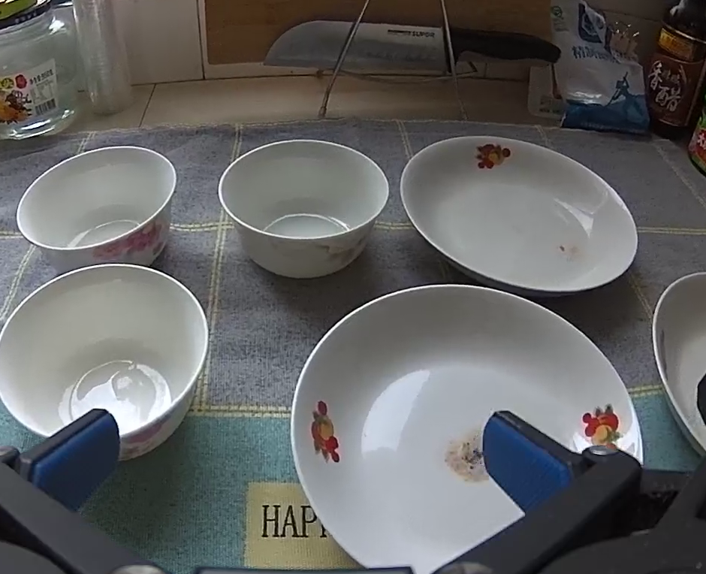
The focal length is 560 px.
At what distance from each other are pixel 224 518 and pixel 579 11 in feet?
1.90

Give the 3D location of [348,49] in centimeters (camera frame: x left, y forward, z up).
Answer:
(0.1, 49.4, 22.3)

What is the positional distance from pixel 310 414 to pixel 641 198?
0.38m

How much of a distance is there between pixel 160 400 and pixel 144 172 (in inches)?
6.78

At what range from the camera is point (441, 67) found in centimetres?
51.9

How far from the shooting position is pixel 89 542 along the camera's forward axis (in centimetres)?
6.4

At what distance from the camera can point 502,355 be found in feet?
1.03

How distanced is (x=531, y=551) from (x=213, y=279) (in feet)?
1.04

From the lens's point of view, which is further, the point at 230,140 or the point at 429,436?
the point at 230,140

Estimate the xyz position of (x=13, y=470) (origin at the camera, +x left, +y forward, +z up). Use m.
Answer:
(0.058, 0.080, -0.032)

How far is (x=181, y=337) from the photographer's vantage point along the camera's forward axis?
28.0 centimetres

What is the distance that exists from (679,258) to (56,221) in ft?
1.58

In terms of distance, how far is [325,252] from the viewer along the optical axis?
330 mm

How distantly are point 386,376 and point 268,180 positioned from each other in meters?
0.17

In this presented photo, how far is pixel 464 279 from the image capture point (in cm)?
37.3

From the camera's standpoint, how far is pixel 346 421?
0.28 metres

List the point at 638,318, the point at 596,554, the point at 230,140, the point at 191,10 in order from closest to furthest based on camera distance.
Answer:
the point at 596,554
the point at 638,318
the point at 230,140
the point at 191,10

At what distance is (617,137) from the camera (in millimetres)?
544

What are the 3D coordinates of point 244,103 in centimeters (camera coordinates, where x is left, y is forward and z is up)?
(10.8, 53.9, 18.6)

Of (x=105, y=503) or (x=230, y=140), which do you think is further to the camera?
(x=230, y=140)

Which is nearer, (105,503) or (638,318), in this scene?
(105,503)

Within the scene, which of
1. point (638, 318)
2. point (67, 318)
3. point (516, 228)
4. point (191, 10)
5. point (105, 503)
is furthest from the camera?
point (191, 10)

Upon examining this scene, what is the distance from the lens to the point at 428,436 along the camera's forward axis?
281 millimetres
